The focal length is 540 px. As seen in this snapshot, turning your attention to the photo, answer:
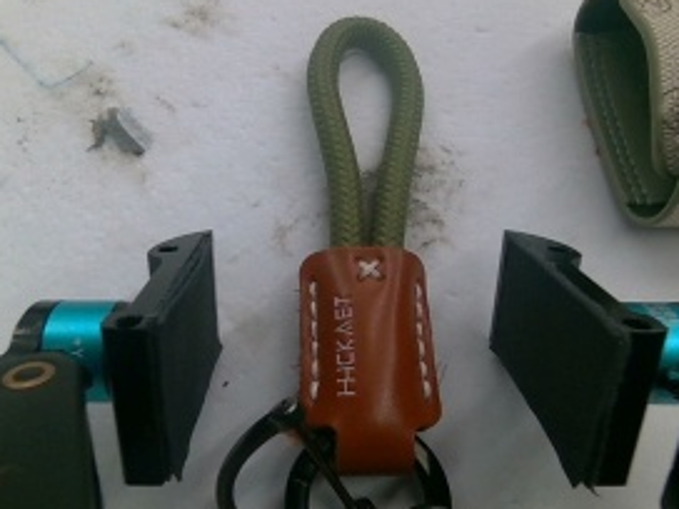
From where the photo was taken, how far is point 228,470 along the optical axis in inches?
3.56

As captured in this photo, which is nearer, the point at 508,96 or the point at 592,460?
the point at 592,460

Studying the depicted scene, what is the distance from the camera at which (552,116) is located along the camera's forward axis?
134mm

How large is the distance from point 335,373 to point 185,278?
0.100ft

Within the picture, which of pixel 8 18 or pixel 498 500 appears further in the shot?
pixel 8 18

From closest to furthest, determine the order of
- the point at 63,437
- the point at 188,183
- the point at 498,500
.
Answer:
the point at 63,437 < the point at 498,500 < the point at 188,183

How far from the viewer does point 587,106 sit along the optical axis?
0.13 meters

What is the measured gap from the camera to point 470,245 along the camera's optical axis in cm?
11.6

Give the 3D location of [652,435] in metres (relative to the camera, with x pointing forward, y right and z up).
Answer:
(0.092, 0.052, -0.030)

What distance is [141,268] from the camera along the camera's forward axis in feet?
0.36

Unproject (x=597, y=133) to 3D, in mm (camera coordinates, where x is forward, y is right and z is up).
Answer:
(130, 60, 28)

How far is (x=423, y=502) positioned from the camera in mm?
92

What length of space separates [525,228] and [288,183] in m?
0.05

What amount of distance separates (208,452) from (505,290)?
0.06m

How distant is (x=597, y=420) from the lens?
70 millimetres

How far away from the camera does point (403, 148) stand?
0.398ft

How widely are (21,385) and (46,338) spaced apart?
13 millimetres

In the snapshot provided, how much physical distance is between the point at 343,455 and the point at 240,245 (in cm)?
4.7

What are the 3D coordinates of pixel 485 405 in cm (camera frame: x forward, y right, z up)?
(10.1, 2.7, -2.8)

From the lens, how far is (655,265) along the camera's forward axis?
117mm

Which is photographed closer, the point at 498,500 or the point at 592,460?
the point at 592,460

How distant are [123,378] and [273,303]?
0.142 feet

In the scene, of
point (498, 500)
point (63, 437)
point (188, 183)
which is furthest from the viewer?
point (188, 183)
